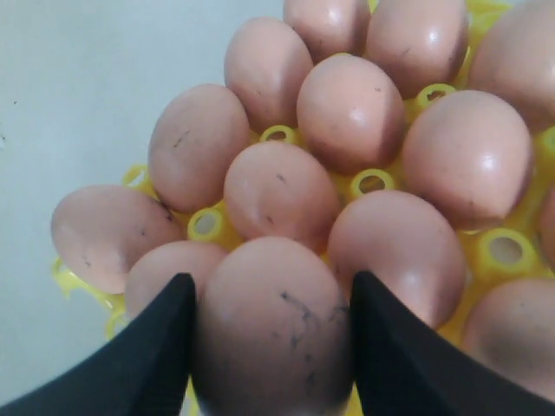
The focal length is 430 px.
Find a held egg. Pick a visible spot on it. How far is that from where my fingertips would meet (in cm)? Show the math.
Where the fingertips would meet: pixel (274, 303), depth ≈ 12.0 cm
Held egg: pixel (273, 339), depth ≈ 8.9 cm
Forward = object depth − fingertip depth = 8.9 − 12.0 = -3.1 cm
Right of the fingertips ≈ 0.0 cm
Down from the fingertips ≈ -0.1 cm
Total distance = √(forward² + right² + down²) = √((-3.1)² + 0.0² + (-0.1)²) = 3.1 cm
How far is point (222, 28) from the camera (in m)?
0.320
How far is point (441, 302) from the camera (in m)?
0.121
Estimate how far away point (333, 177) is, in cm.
17.7
